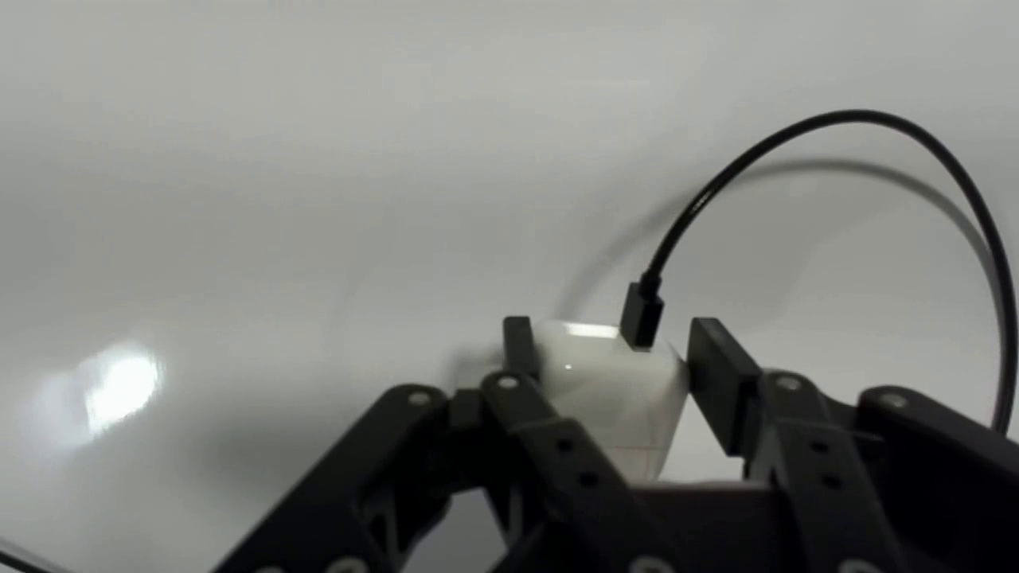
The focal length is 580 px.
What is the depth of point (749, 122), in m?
0.215
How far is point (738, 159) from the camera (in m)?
0.215
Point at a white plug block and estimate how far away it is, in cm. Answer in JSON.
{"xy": [614, 387], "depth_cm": 16.0}
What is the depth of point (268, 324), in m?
0.240
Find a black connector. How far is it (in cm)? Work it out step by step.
Pixel: (642, 307)
Edge pixels: (632, 348), (648, 289)
Apparent span = √((648 - 632)² + (348 - 289)²) = 61 px
Actual span ≈ 1.7 cm
Depth = focal length · actual span / apparent span = 580 · 1.7 / 61 = 16.2 cm
